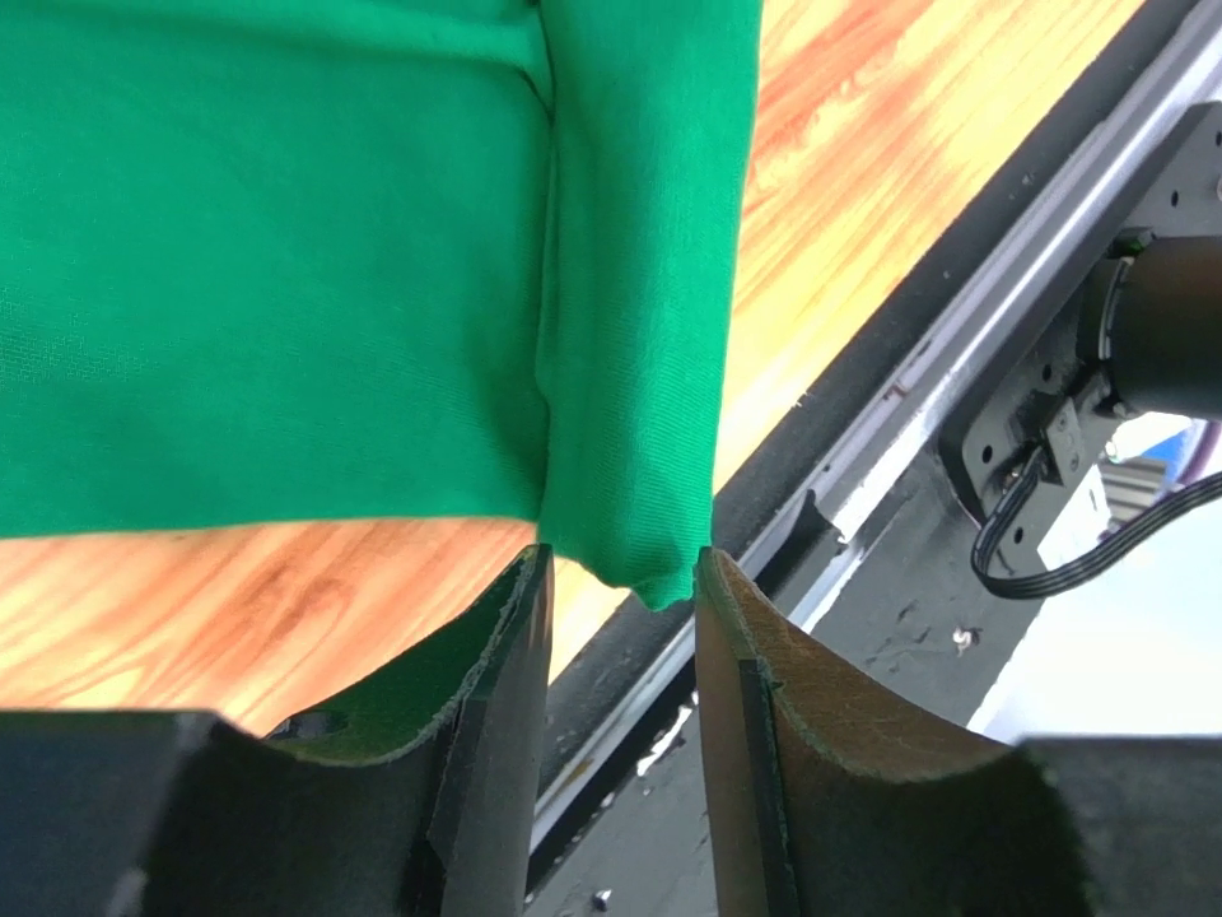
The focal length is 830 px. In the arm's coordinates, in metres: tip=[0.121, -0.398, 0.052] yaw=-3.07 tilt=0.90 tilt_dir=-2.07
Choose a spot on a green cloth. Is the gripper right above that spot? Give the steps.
Green cloth: pixel (269, 259)
Going straight down, the gripper lands at: (579, 553)
Error right in the picture ≈ -0.051 m
Error up in the picture ≈ 0.055 m
Picture right, in the arm's axes = (cos(yaw), sin(yaw)) = (cos(-3.07), sin(-3.07)) = (-0.997, -0.072)
Picture up, in the arm's axes = (-sin(yaw), cos(yaw)) = (0.072, -0.997)
Move = error right * picture right + error up * picture up = -0.051 * (-0.997, -0.072) + 0.055 * (0.072, -0.997) = (0.055, -0.051) m
Goal = tip + move = (0.121, -0.398) + (0.055, -0.051) = (0.176, -0.449) m
Length of the move = sqrt(0.055^2 + (-0.051)^2) = 0.075 m
Lined up (within 0.02 m)? 0.075 >= 0.02, so no
